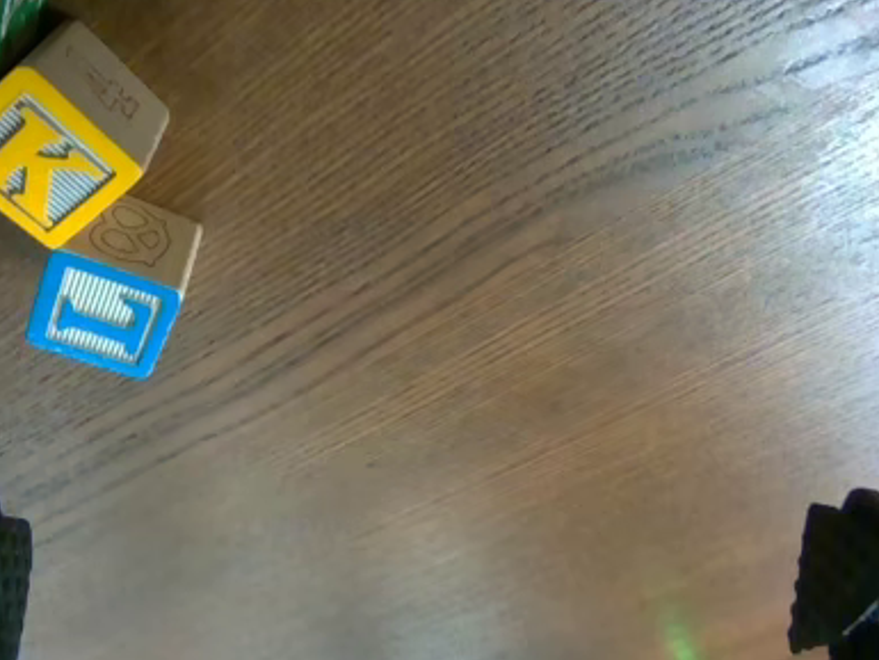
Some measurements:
Does the blue-faced cube located at (110, 298) measure wider than 6.8 cm? (yes/no) -> no
Would moving the blue-faced cube located at (110, 298) left or right bring it to the horizontal centre of the image? -> right
